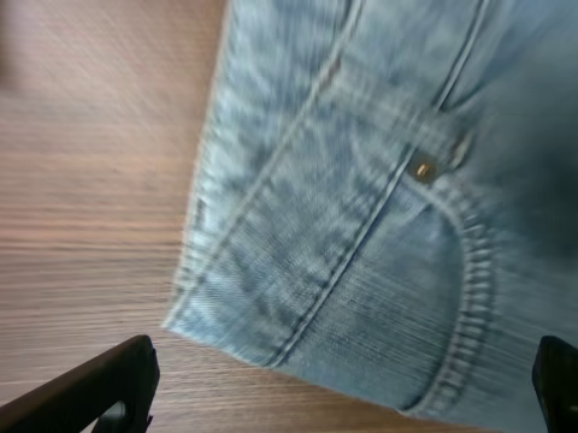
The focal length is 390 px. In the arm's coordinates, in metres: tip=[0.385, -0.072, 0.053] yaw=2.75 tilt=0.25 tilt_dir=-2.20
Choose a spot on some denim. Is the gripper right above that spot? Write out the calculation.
Denim: at (381, 278)
Where the gripper would land: (336, 270)
Gap right in the image: about 0.018 m
Gap up in the image: about -0.004 m
Image right, in the arm's axes = (cos(yaw), sin(yaw)) = (cos(2.75), sin(2.75)) = (-0.924, 0.382)
Image up, in the arm's axes = (-sin(yaw), cos(yaw)) = (-0.382, -0.924)
Move = gap right * image right + gap up * image up = 0.018 * (-0.924, 0.382) + (-0.004) * (-0.382, -0.924) = (-0.015, 0.011) m
New position = tip + move = (0.385, -0.072) + (-0.015, 0.011) = (0.370, -0.061) m
Length of the move = sqrt((-0.015)^2 + 0.011^2) = 0.019 m
Lined up (within 0.02 m)? 0.019 < 0.02, so yes
